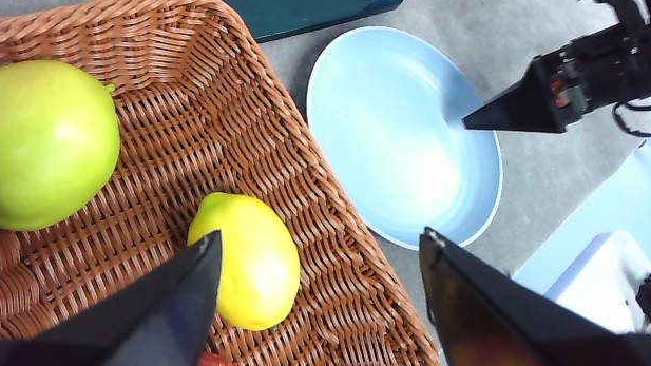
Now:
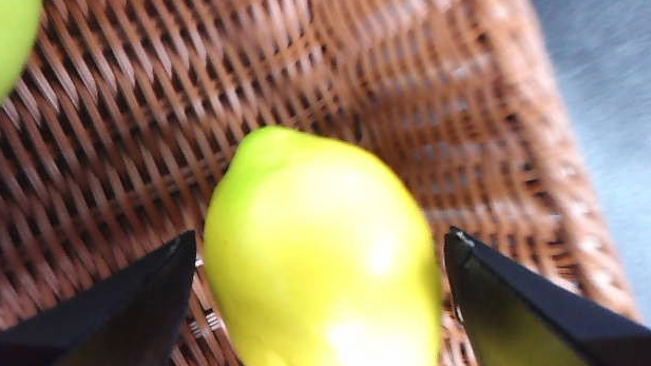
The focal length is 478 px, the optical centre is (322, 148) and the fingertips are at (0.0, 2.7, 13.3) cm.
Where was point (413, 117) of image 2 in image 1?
[279, 193]
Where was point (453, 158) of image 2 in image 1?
[298, 207]
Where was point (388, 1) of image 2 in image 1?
[259, 141]
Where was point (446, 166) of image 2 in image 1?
[296, 211]
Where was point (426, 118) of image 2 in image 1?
[284, 191]
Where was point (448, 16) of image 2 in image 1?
[284, 144]
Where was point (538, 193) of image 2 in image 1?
[334, 213]
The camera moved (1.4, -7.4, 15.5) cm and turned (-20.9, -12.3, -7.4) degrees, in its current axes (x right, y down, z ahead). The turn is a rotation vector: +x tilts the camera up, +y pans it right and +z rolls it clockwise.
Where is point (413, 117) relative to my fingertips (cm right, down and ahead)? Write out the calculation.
Same point in image 1: (279, 193)
Lens distortion: small
Corrected for the turn = (279, 193) rotated by (20.9, 12.3, 7.4) degrees = (389, 16)
Shift in y = 16 − 117 = -101 px
Pixels from centre = 16 − 148 = -132 px
Depth = (focal length × move down − pixels from centre × move ahead) ÷ shift = (478 × (-7.4) − (-132) × 15.5) ÷ (-101) = (-3537.2 − (-2046)) ÷ (-101) = -1491.2 ÷ (-101) = 14.8 cm
Right of the camera = (x − centre x) × depth ÷ focal length = (413 − 322) × 14.8 ÷ 478 = 2.8 cm
Down from the camera = (y − centre y) × depth ÷ focal length = (117 − 148) × 14.8 ÷ 478 = -1.0 cm
From the fingertips = (right, down, depth) − fingertips = (2.8, -1.0, 14.8) − (0.0, 2.7, 13.3) = (2.8, -3.7, 1.5) cm
Would the fingertips close on that exact spot? no
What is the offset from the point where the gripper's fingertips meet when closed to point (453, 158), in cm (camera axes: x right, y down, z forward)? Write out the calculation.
Same point in image 1: (298, 207)
Lens distortion: small
Corrected for the turn = (298, 207) rotated by (20.9, 12.3, 7.4) degrees = (407, 33)
Shift in y = 33 − 158 = -125 px
Pixels from centre = 33 − 148 = -115 px
Depth = (focal length × move down − pixels from centre × move ahead) ÷ shift = (478 × (-7.4) − (-115) × 15.5) ÷ (-125) = (-3537.2 − (-1782.5)) ÷ (-125) = -1754.7 ÷ (-125) = 14.0 cm
Right of the camera = (x − centre x) × depth ÷ focal length = (453 − 322) × 14.0 ÷ 478 = 3.8 cm
Down from the camera = (y − centre y) × depth ÷ focal length = (158 − 148) × 14.0 ÷ 478 = 0.3 cm
From the fingertips = (right, down, depth) − fingertips = (3.8, 0.3, 14.0) − (0.0, 2.7, 13.3) = (3.8, -2.4, 0.7) cm
Would the fingertips close on that exact spot? no
